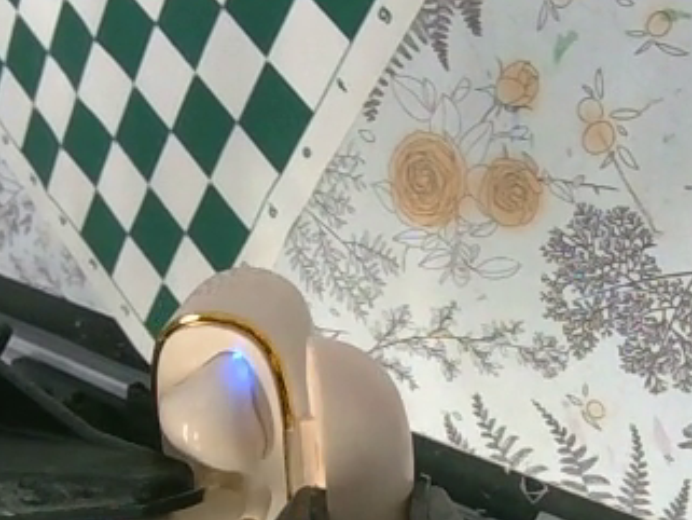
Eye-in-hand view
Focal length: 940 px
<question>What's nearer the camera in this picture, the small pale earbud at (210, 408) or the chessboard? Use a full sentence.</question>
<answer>Of the small pale earbud at (210, 408) and the chessboard, the shallower in depth is the small pale earbud.</answer>
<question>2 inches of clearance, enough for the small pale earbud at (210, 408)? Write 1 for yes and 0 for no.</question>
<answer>1</answer>
